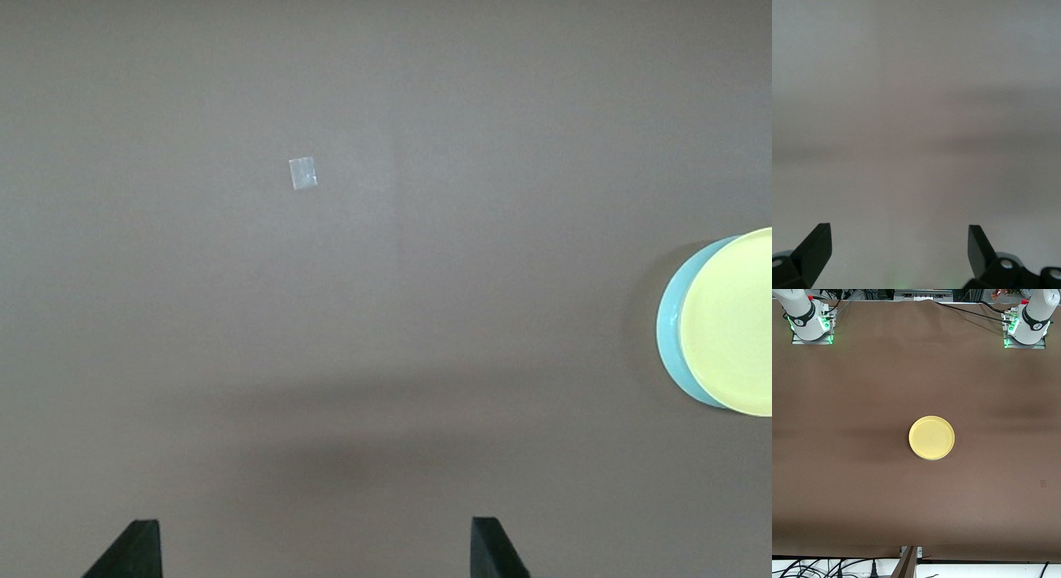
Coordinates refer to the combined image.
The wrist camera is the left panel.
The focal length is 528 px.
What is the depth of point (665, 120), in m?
0.517
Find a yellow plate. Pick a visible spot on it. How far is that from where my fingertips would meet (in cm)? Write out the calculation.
Where the fingertips would meet: pixel (316, 530), depth ~ 16.4 cm
Yellow plate: pixel (739, 319), depth ~ 50.9 cm
Ahead = object depth - fingertip depth = 50.9 - 16.4 = 34.5 cm
Right of the fingertips ~ 39.3 cm
Down from the fingertips ~ -7.4 cm
Straight-line distance = sqrt(ahead**2 + right**2 + down**2) = sqrt(34.5**2 + 39.3**2 + (-7.4)**2) = 52.8 cm
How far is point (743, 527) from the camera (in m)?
0.567
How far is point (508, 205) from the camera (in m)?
0.531
